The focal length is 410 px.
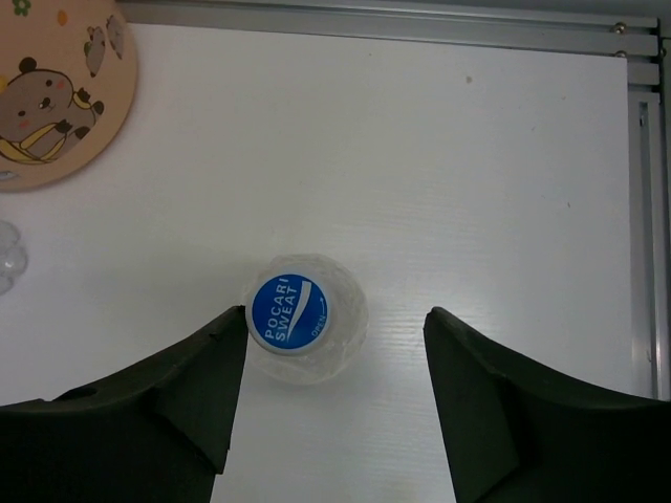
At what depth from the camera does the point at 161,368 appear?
0.294 ft

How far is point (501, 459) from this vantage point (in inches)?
3.18

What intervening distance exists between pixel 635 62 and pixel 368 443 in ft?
1.378

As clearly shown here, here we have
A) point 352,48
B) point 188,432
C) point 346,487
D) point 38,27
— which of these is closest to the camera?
point 188,432

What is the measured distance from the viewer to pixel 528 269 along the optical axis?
34.4cm

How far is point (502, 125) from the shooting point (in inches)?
14.23

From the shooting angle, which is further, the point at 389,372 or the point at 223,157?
the point at 223,157

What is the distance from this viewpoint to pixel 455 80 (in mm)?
367

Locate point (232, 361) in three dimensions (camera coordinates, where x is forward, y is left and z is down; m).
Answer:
(0.127, 0.034, 0.032)

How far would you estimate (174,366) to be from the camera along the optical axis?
9.0cm

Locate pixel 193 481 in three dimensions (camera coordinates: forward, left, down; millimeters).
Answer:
(92, 34, 51)

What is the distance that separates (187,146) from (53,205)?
12.5 centimetres

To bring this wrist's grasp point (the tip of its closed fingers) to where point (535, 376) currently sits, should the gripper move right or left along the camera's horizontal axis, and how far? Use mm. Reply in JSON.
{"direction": "right", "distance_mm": 42}

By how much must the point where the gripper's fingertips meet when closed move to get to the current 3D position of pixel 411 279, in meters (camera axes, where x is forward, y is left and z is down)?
(0.194, -0.059, -0.003)

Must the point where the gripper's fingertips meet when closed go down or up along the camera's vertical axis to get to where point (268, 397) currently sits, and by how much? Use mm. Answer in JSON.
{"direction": "down", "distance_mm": 92}

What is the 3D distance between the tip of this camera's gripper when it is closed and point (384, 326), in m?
0.195

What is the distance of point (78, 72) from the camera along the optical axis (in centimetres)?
27.8

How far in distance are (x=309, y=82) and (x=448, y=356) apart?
316mm

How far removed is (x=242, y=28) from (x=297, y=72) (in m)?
0.073

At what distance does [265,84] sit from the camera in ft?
1.204

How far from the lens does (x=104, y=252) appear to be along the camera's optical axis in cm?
34.6

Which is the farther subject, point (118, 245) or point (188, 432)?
point (118, 245)

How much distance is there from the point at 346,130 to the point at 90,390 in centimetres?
31.9

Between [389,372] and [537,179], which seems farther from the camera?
[537,179]

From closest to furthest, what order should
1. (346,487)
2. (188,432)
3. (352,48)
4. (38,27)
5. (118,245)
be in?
(188,432)
(38,27)
(346,487)
(118,245)
(352,48)

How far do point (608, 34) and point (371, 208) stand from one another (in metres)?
0.290

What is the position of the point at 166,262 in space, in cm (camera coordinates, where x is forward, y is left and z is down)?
(34.5, 14.9, 0.5)
